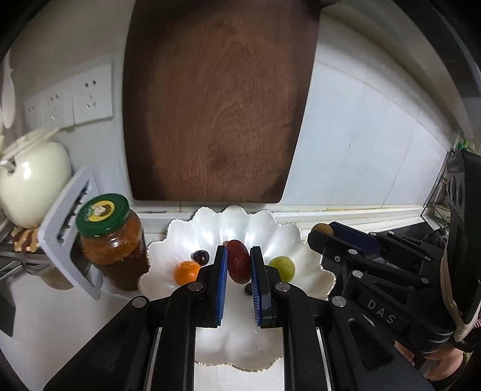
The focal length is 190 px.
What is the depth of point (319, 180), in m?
0.368
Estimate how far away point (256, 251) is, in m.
0.114
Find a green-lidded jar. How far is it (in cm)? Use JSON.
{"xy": [113, 241], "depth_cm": 18.9}
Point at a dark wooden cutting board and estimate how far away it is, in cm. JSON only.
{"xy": [216, 99], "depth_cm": 21.9}
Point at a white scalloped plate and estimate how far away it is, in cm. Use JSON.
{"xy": [186, 235], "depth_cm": 31.2}
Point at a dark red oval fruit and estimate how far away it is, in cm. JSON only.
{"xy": [238, 261], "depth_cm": 12.0}
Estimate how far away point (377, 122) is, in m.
0.293
